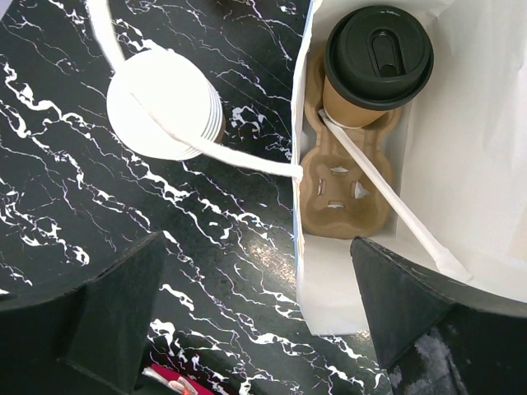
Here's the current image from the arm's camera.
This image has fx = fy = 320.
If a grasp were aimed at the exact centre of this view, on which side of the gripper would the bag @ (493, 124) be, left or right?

Right

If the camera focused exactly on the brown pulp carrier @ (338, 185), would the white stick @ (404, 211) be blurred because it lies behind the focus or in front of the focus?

In front of the focus

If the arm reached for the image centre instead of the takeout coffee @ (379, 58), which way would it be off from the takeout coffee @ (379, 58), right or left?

Left

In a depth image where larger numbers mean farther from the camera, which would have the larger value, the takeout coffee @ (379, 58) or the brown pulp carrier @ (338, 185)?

The brown pulp carrier

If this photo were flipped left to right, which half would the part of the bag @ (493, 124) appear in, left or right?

Left

